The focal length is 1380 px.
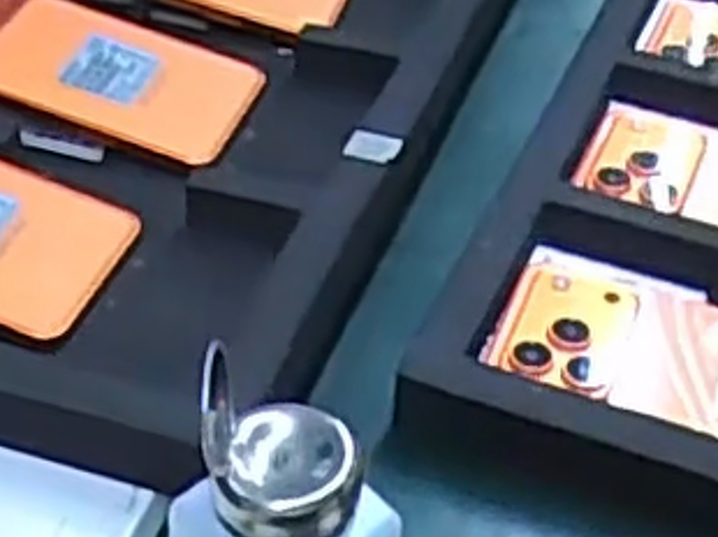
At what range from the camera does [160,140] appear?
598mm

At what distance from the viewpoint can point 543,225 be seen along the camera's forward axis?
1.999 feet

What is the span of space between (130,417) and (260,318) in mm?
85

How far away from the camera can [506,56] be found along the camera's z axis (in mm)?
770

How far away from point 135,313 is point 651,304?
213mm

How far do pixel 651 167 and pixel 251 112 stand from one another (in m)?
0.194

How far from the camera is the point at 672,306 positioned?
577 millimetres

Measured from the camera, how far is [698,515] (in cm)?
50.4

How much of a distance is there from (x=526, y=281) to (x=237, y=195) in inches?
5.18

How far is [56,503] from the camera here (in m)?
0.477

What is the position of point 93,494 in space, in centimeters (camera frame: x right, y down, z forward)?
(-9.3, 7.9, 48.1)

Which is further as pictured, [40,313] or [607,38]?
[607,38]

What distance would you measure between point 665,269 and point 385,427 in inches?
5.86

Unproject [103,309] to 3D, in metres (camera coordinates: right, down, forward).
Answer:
(-0.098, 0.016, 0.528)

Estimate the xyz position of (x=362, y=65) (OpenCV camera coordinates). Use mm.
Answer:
(1, -91, 627)

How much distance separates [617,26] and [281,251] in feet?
0.922

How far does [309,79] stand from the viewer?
634mm

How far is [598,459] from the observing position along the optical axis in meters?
0.505

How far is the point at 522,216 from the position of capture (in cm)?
60.2
